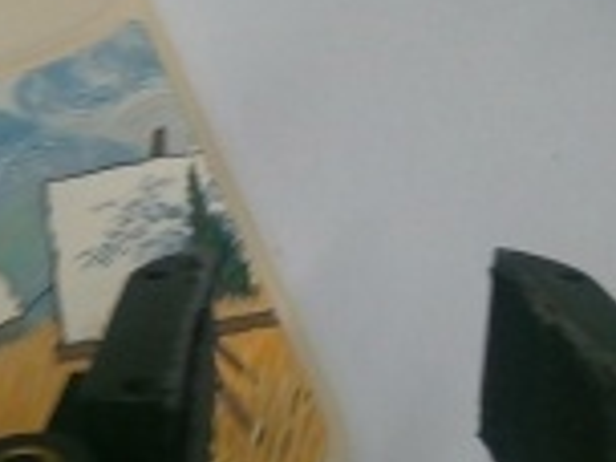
Along the viewing direction, how far away is the point at [334, 423]? A rough figure will do. Answer: About 16 cm from the camera.
camera distance: the phone case located at [2, 224] less than the point at [269, 99]? Write 1 for yes and 0 for no. Answer: 1
Compare the depth of the point at [305, 366] and the point at [70, 459]. Which is farther? Answer: Farther: the point at [305, 366]
Compare the point at [34, 143] with the point at [545, 310]: which one is closer to the camera? Answer: Closer: the point at [545, 310]
Is the point at [2, 265] in excess of 10 cm from the lens? Write 1 for yes and 0 for no. Answer: 1
